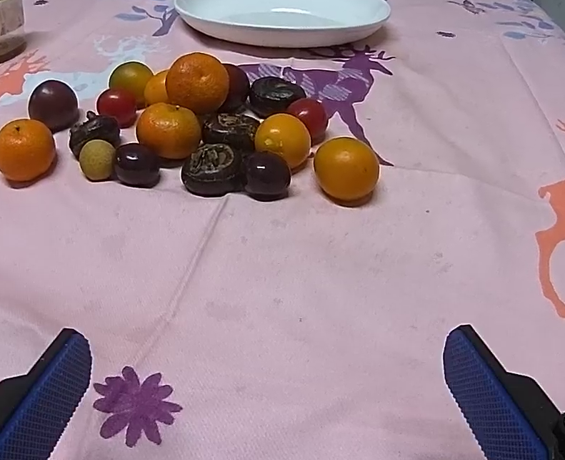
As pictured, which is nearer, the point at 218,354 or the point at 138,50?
the point at 218,354

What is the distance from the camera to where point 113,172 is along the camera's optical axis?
265 mm

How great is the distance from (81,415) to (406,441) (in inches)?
4.71

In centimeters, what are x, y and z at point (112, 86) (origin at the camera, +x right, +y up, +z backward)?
(-13.7, 11.4, -32.3)

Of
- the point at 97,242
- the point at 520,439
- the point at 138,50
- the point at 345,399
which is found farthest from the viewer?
the point at 138,50

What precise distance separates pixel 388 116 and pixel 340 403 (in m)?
0.246

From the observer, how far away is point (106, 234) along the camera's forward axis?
233 mm

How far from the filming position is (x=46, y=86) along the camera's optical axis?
0.968 feet

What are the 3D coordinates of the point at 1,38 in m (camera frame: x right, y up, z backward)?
(-0.329, 0.220, -0.401)

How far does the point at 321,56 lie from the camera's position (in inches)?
16.56

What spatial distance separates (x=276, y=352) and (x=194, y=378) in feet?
0.120

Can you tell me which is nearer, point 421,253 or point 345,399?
point 345,399

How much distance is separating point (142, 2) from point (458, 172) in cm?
50.5

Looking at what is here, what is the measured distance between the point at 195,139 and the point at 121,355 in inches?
5.97

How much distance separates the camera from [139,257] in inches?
8.70

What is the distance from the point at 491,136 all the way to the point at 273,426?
28.5 centimetres

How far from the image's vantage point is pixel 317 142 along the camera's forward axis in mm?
309

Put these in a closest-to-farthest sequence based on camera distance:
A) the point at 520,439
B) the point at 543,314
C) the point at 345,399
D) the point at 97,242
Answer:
the point at 520,439, the point at 345,399, the point at 543,314, the point at 97,242

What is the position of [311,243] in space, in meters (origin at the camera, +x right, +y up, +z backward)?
(0.015, -0.007, -0.233)

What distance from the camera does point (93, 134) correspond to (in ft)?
0.884

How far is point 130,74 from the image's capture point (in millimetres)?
321

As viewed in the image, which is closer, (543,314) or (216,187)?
(543,314)

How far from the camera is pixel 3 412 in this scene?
0.224 feet
